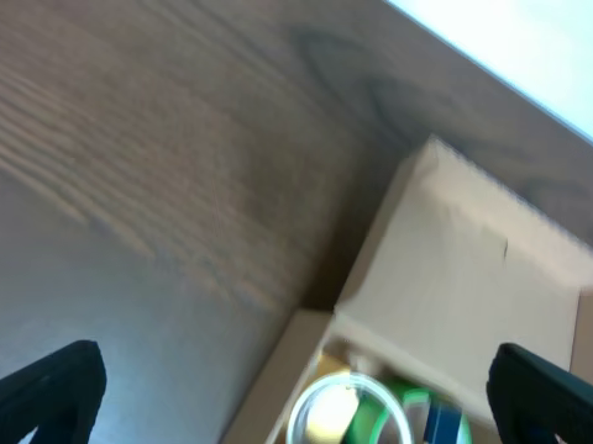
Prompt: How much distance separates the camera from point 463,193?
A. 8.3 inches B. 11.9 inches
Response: B. 11.9 inches

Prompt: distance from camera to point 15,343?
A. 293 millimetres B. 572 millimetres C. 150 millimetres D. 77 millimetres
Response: A. 293 millimetres

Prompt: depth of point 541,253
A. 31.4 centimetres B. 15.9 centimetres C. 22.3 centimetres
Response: A. 31.4 centimetres

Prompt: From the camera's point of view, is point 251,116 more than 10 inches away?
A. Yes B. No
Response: A. Yes

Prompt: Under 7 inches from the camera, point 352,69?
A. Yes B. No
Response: B. No

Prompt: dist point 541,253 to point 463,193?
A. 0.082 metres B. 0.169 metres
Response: A. 0.082 metres

